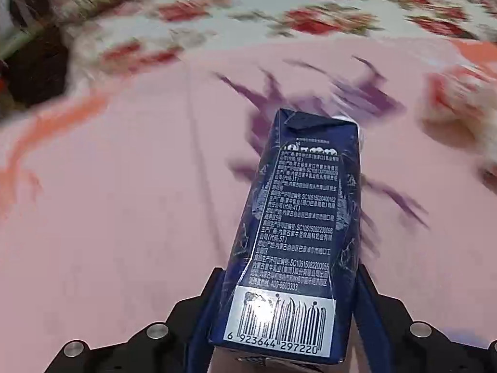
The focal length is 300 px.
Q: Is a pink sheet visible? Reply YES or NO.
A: YES.
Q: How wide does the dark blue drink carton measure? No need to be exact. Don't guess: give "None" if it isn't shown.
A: 5 cm.
